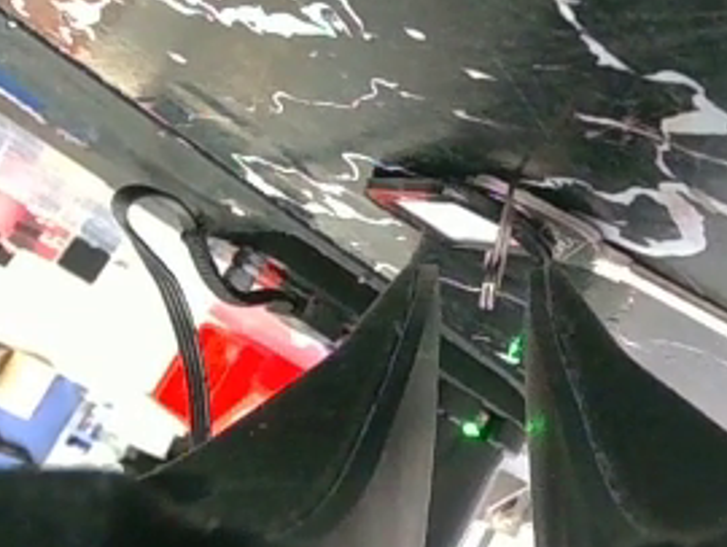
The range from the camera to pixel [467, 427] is 34.7 centimetres.
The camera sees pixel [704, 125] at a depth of 9.8 centimetres.
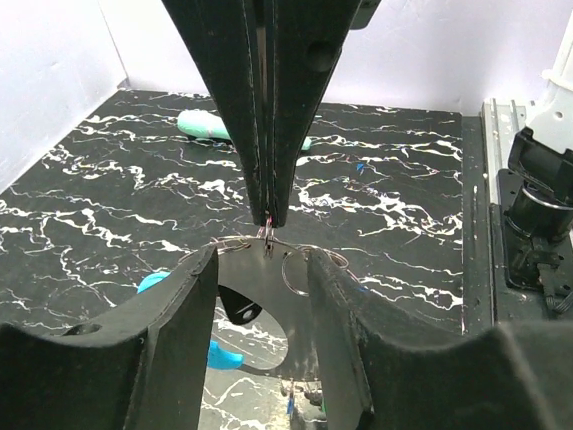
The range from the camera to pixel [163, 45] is 78.8 centimetres.
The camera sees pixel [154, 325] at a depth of 7.4 centimetres.
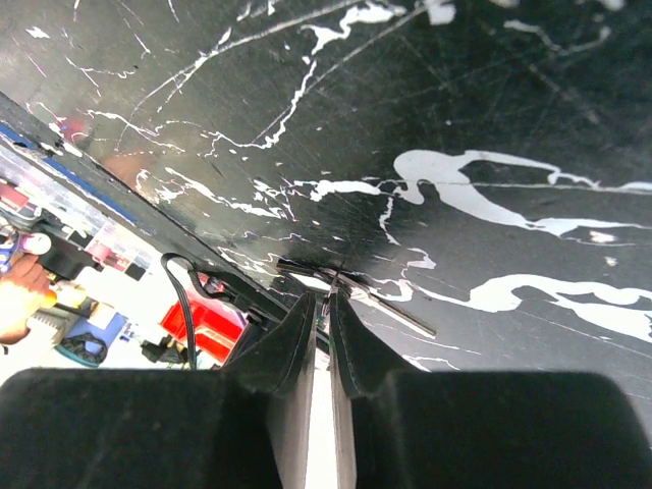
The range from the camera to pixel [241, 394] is 4.1 centimetres.
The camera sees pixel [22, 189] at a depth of 55.0 centimetres.
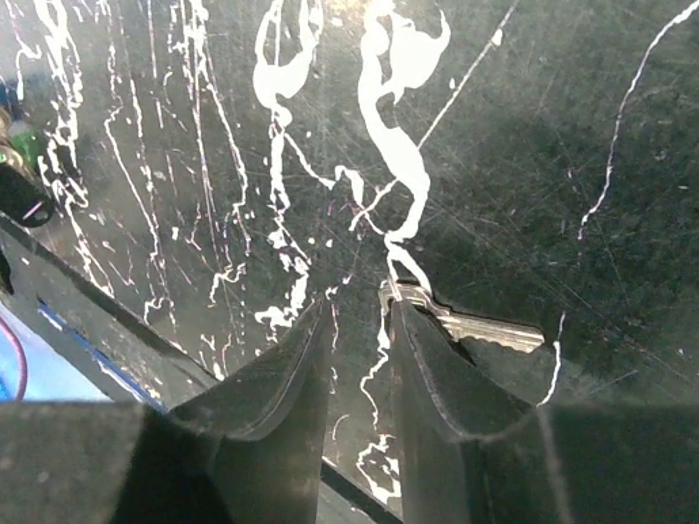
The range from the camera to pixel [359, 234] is 16.9 centimetres.
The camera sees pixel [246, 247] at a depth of 21.3 centimetres.
